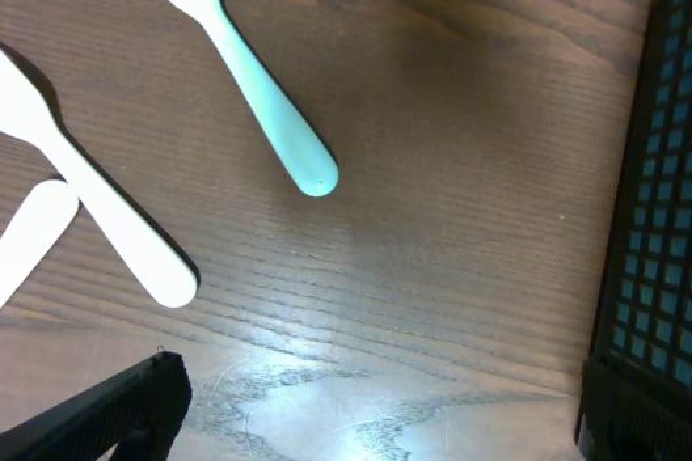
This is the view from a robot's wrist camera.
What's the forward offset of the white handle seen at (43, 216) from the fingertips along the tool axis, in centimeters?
11.7 centimeters from the fingertips.
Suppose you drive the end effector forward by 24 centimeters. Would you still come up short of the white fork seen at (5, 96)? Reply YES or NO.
NO
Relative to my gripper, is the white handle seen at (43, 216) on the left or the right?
Pretty sure it's left.
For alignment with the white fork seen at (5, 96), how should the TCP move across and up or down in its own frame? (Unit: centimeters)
Go 17.7 centimeters to the left and 4.0 centimeters up.
